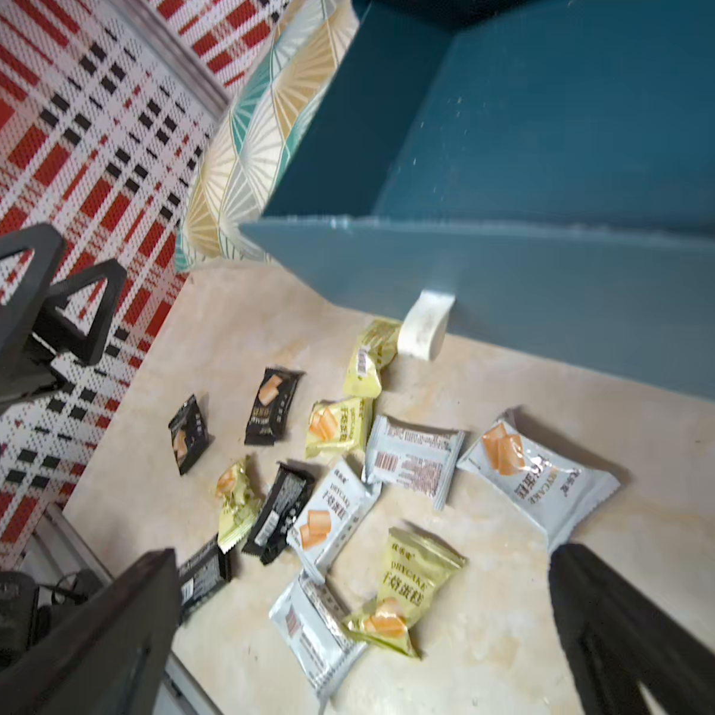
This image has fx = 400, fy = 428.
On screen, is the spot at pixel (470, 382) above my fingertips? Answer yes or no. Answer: Yes.
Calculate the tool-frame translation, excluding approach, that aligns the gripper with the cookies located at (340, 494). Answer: Go 17 mm left and 158 mm down.
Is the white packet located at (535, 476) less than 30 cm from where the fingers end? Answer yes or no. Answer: yes
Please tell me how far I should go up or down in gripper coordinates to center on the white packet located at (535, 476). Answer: Shift 90 mm down.
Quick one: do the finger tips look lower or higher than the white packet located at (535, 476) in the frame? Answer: The finger tips are lower in the frame.
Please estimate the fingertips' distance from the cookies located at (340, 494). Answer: Estimated at 243 mm.
